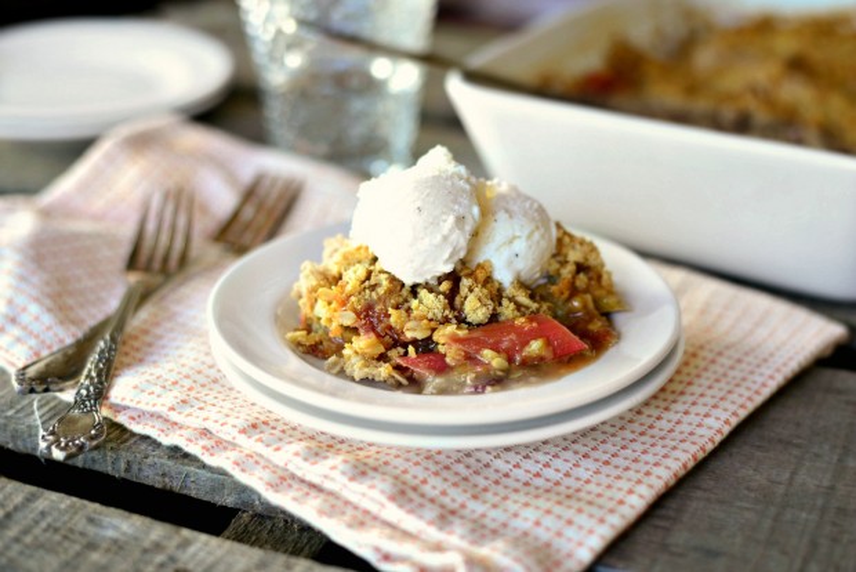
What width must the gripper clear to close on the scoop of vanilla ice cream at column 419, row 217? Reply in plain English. The scoop of vanilla ice cream at column 419, row 217: about 0.040 m.
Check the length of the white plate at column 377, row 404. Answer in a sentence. It measures roughly 0.145 m.
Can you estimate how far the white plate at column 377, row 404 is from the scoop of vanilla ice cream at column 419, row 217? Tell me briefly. Around 0.065 m, point to point.
